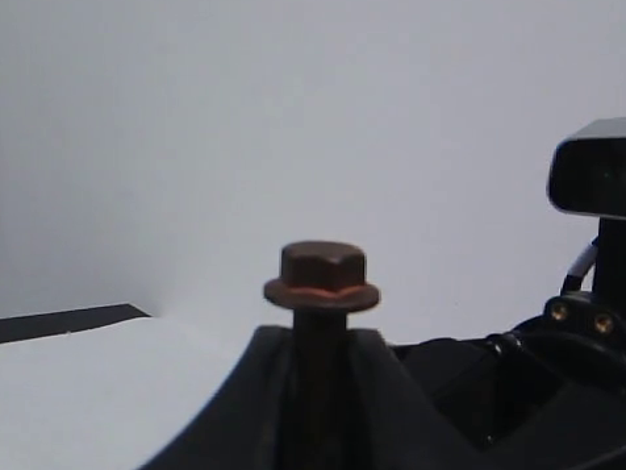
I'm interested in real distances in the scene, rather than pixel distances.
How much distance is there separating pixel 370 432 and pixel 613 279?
0.130 metres

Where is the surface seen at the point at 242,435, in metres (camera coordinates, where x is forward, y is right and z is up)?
(0.082, -0.009, -0.025)

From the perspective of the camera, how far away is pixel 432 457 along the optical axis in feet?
0.255

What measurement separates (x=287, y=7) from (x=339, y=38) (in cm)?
8.3

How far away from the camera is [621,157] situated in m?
0.172

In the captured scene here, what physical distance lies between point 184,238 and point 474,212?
38.4 cm

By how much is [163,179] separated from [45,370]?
328 millimetres

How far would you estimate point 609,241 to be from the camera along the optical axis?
188 millimetres

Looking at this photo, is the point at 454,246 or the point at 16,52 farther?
the point at 16,52

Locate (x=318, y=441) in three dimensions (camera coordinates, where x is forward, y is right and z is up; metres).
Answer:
(0.103, 0.001, -0.032)

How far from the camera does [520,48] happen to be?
0.659 metres

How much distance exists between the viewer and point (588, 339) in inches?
6.29

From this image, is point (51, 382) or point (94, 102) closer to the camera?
point (51, 382)

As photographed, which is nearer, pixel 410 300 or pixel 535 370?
pixel 535 370

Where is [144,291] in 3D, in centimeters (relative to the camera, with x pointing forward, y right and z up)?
(89.7, -23.3, -7.8)

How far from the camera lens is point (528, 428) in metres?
0.133

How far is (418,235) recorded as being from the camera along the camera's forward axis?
0.722 meters

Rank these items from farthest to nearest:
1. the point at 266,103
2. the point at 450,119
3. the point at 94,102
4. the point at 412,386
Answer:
the point at 94,102, the point at 266,103, the point at 450,119, the point at 412,386

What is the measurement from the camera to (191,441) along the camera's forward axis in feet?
0.262

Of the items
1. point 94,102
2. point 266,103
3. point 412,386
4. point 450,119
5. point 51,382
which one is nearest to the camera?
point 412,386

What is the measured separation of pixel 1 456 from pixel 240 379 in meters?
0.461

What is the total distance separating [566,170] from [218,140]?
686 millimetres

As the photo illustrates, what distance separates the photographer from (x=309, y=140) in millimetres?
775
